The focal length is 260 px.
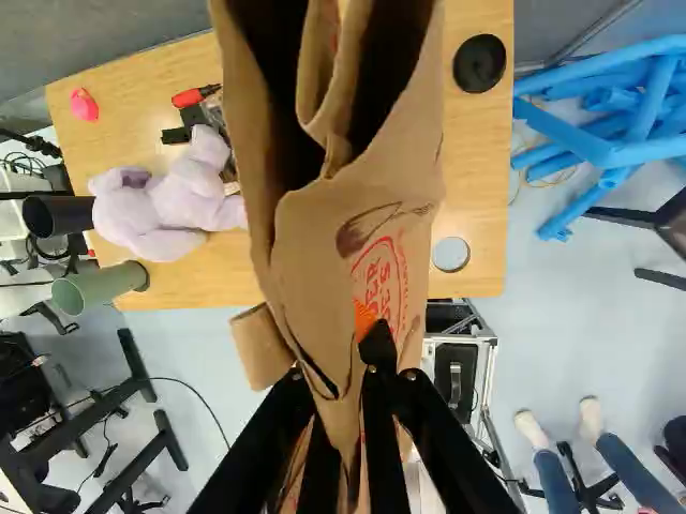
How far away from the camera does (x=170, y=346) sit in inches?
64.23

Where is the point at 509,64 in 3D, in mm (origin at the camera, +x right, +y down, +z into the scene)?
(280, -360, 447)

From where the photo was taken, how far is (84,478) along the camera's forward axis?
2.233 m

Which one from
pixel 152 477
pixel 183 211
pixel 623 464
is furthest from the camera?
pixel 152 477

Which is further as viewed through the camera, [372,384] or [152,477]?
[152,477]

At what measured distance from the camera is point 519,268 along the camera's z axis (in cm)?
120.4

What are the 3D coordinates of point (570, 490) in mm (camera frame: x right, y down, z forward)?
(1003, 1034, 1120)

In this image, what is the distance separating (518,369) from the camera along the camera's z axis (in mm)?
1340

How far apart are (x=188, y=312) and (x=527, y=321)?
1.883 metres

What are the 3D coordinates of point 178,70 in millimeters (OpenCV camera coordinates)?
(-367, -415, 529)

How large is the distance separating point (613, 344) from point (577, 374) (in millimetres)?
227

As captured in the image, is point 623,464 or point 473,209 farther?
point 623,464

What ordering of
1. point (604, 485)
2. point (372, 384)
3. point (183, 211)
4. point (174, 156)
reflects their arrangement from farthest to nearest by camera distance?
point (604, 485), point (174, 156), point (183, 211), point (372, 384)

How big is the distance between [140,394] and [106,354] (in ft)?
1.205

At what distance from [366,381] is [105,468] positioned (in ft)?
11.192

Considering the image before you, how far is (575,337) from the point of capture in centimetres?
125.1

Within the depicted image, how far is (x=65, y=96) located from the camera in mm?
582

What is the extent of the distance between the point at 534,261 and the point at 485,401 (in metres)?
0.729

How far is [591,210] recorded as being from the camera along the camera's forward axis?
3.290ft

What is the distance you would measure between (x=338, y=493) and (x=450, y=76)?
0.591 meters

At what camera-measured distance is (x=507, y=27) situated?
0.430 meters

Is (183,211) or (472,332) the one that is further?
(472,332)

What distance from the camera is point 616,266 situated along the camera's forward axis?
1.138 m
